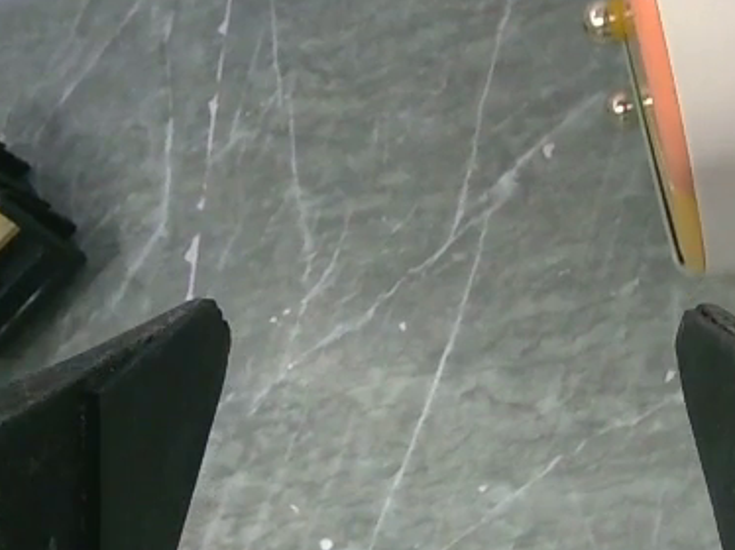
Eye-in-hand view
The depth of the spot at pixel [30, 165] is 68 cm.
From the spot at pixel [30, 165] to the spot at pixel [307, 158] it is 27 cm.
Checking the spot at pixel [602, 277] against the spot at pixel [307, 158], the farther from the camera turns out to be the spot at pixel [307, 158].
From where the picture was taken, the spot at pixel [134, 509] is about 12 cm away.
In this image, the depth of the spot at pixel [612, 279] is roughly 43 cm.
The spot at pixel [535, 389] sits 43 cm from the camera.
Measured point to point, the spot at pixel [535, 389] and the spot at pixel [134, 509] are 34 cm apart.
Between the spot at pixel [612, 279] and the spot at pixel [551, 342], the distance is 5 cm.
